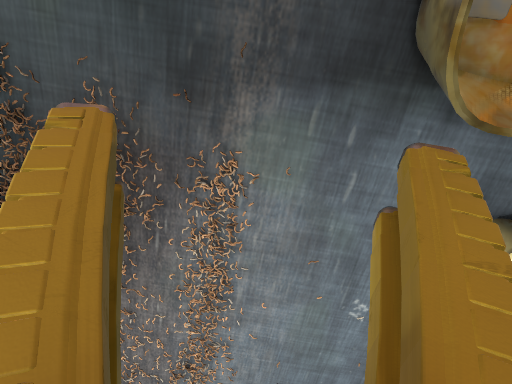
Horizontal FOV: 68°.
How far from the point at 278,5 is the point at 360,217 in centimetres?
15.3

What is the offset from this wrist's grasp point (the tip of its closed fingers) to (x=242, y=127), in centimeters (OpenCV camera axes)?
(-0.9, -3.7, 10.2)

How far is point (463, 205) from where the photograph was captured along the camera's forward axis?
10.7cm

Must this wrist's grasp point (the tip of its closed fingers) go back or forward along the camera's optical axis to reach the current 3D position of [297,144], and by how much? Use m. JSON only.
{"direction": "forward", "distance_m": 0.106}

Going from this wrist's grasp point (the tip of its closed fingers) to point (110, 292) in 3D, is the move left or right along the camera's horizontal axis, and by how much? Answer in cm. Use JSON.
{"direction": "left", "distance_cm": 4.1}

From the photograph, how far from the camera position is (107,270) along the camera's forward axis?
3.40 inches

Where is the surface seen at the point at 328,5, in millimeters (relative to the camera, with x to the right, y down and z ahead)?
(40, -103, 209)

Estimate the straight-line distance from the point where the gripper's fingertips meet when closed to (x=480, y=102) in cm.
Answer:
10.9

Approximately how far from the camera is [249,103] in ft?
0.789

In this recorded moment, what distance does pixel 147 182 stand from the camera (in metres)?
0.275

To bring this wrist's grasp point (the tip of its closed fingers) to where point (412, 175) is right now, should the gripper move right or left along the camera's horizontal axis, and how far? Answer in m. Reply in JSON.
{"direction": "right", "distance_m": 0.049}

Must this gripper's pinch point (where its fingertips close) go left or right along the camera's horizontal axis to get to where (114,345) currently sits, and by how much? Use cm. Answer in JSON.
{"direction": "left", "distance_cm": 3.6}

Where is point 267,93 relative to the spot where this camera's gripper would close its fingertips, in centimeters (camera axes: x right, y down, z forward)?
(0.7, -5.6, 9.0)

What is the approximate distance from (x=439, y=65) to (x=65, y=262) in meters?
0.151

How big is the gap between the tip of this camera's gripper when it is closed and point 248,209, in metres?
0.136

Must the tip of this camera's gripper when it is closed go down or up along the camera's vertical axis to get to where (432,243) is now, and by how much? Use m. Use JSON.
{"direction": "down", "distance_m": 0.018}

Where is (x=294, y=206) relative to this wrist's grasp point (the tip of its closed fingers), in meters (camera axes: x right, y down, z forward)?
(0.028, 0.016, 0.130)

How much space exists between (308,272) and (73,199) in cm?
24.3

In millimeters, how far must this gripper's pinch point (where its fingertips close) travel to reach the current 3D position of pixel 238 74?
108

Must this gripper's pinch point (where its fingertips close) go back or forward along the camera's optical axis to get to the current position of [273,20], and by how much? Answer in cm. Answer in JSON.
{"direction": "forward", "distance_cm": 6.8}
